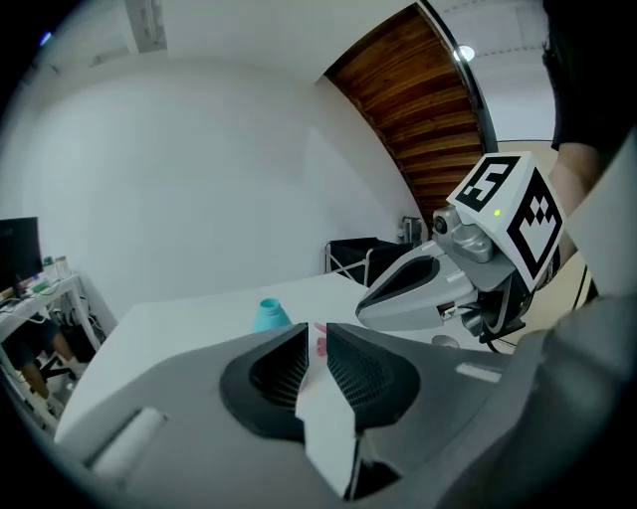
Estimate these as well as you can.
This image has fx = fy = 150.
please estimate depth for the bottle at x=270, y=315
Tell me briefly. Looks like 15 centimetres.
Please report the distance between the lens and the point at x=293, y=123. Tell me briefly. 102 centimetres from the camera.
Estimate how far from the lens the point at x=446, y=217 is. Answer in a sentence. It's about 10 centimetres away.
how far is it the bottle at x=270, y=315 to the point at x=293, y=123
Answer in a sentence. It comes to 145 centimetres.
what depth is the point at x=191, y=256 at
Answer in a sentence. It's roughly 85 centimetres from the lens.
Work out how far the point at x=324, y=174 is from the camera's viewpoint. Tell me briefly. Roughly 126 centimetres.
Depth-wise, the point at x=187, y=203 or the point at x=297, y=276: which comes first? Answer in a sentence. The point at x=187, y=203 is closer to the camera.
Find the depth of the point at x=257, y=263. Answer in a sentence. The depth is 110 centimetres.
